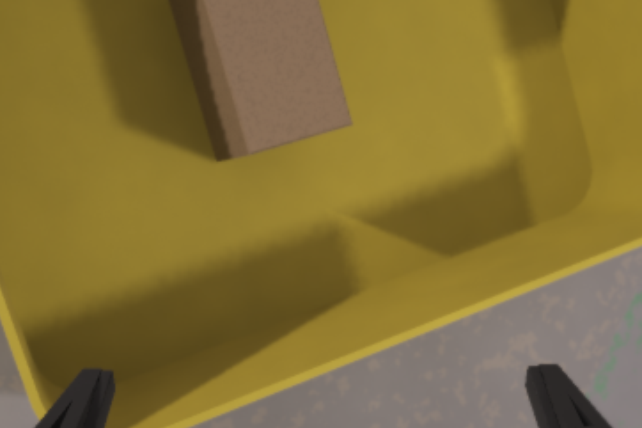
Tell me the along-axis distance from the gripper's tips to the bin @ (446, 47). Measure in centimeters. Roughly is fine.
25
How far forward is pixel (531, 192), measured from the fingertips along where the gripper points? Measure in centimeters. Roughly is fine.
24
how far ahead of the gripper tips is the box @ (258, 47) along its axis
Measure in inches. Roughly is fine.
7
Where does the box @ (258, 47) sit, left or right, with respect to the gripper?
left
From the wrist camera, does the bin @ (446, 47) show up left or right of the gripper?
right
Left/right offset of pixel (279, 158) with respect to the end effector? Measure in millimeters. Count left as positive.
+15
